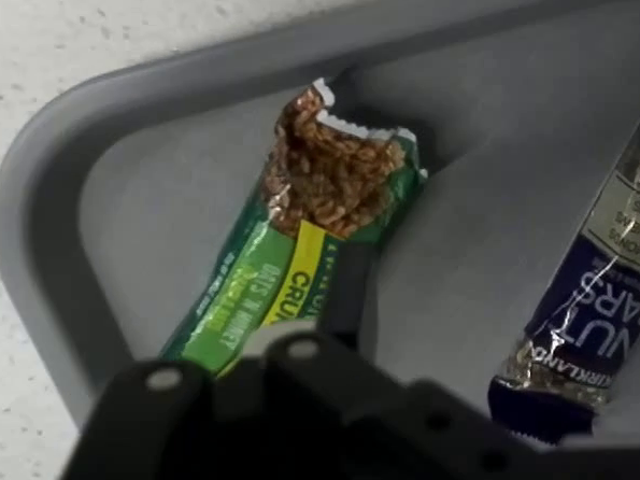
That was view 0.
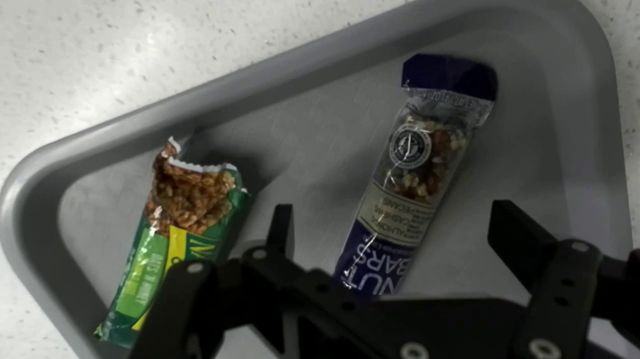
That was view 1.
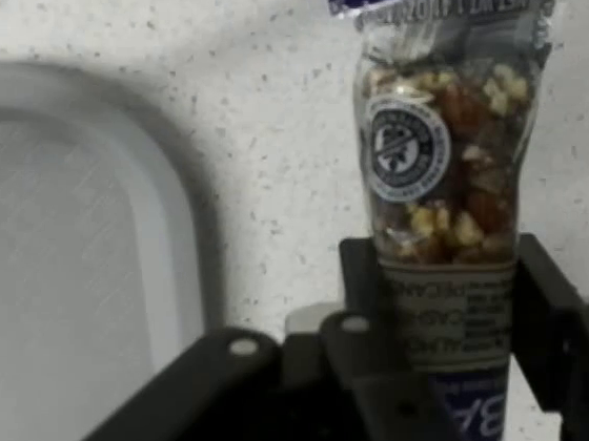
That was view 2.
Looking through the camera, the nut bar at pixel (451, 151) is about fourteen centimetres away.
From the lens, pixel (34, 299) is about twenty-six centimetres away.
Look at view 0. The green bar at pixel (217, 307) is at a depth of twenty-five centimetres.
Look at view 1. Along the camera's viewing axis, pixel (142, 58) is seventeen centimetres out.
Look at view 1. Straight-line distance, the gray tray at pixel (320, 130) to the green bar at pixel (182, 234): eight centimetres.
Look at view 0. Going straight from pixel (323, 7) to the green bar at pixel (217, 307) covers ten centimetres.
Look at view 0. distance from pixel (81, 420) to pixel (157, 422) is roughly nineteen centimetres
